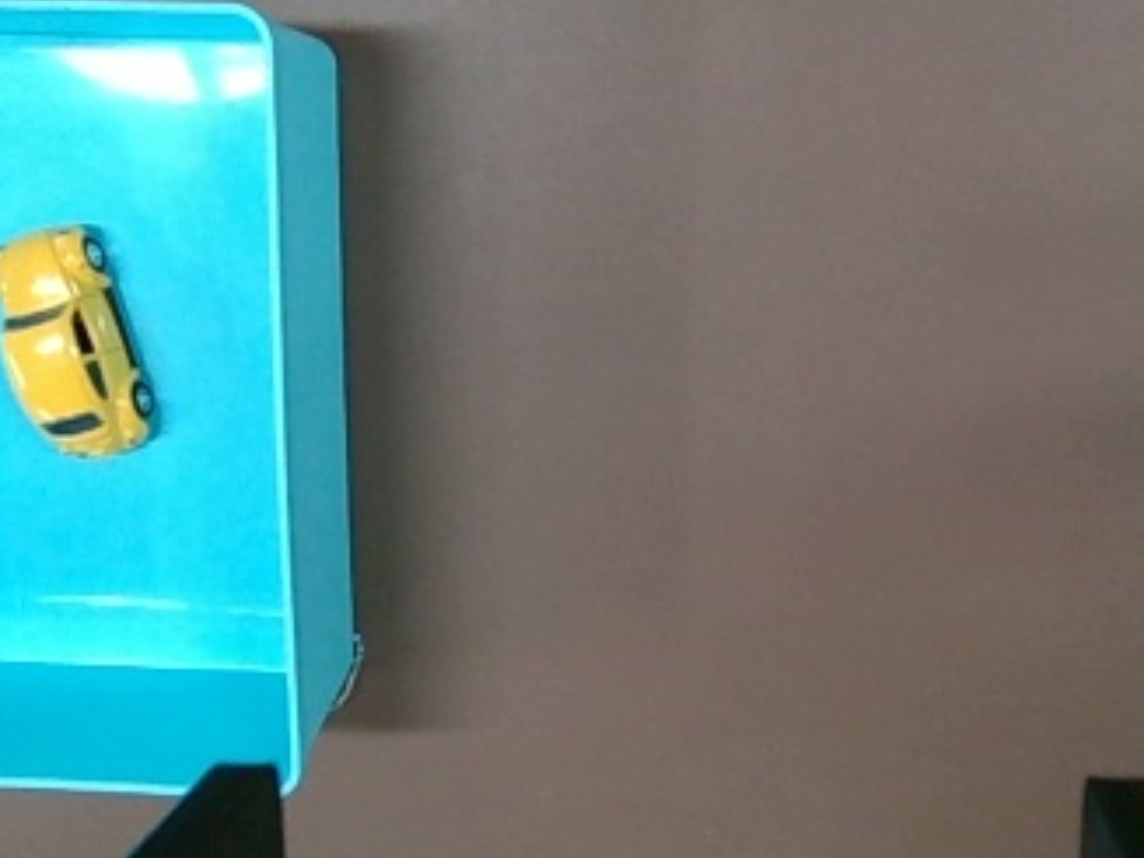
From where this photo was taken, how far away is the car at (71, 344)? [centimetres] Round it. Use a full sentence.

Along the camera's viewing axis, the car at (71, 344) is 59 centimetres out.

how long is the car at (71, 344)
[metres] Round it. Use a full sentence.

Tip to tip, the car at (71, 344) measures about 0.10 metres.

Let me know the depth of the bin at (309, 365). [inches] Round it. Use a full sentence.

The distance between the lens and the bin at (309, 365) is 22 inches.

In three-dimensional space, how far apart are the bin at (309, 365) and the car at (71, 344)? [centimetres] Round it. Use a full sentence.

The actual distance between the bin at (309, 365) and the car at (71, 344) is close to 12 centimetres.

